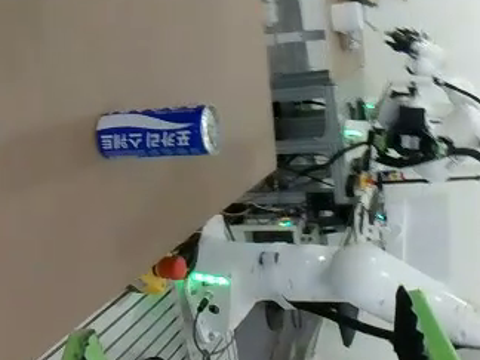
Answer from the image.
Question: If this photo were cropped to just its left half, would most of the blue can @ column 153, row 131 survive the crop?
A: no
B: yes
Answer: B: yes

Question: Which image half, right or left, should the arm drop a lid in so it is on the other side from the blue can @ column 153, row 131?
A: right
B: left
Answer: A: right

